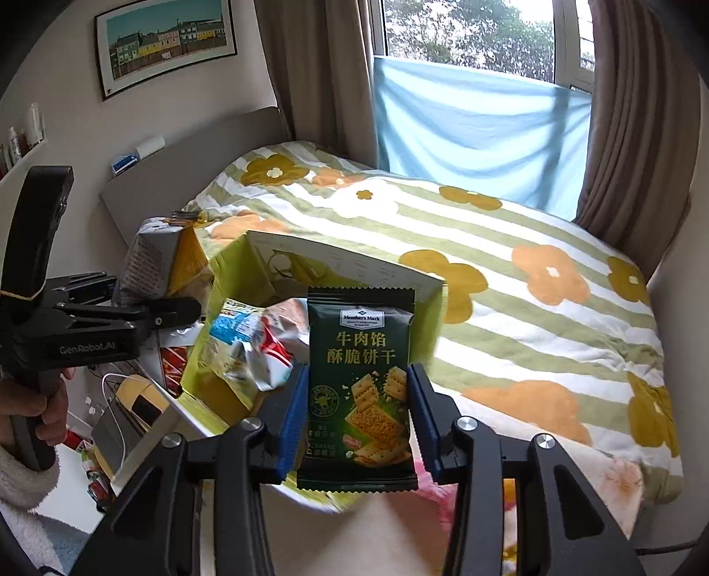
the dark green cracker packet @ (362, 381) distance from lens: 11.5 centimetres
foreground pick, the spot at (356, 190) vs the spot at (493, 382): the spot at (493, 382)
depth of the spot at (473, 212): 91.3 centimetres
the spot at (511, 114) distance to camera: 91.2 centimetres
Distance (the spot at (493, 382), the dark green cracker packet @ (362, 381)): 46.8 centimetres
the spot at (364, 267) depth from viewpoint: 32.9 centimetres
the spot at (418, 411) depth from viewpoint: 9.1 centimetres
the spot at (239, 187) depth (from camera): 107.8 centimetres
